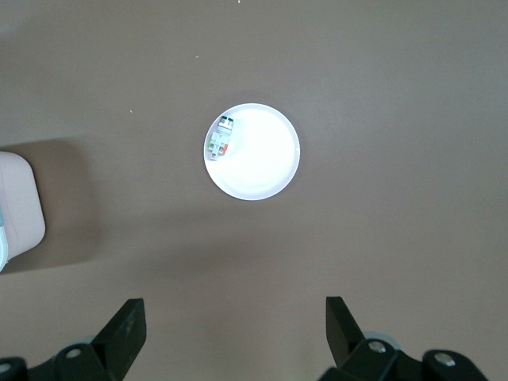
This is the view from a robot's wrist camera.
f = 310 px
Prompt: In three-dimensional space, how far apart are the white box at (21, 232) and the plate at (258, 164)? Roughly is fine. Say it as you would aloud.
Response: Forty-five centimetres

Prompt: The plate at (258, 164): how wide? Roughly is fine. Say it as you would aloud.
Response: Eighteen centimetres

